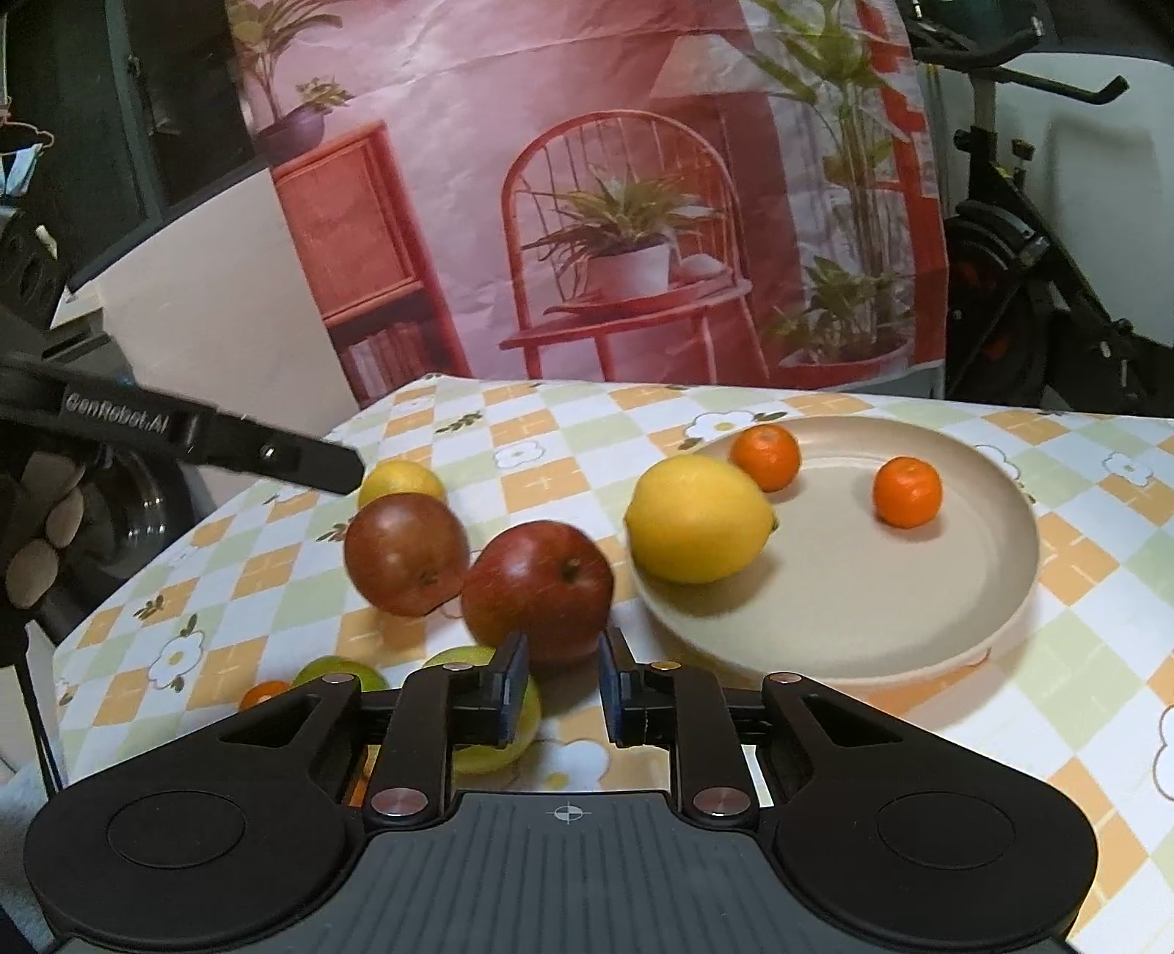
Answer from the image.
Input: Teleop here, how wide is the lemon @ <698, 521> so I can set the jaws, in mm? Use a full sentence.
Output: The width of the lemon @ <698, 521> is 62 millimetres.
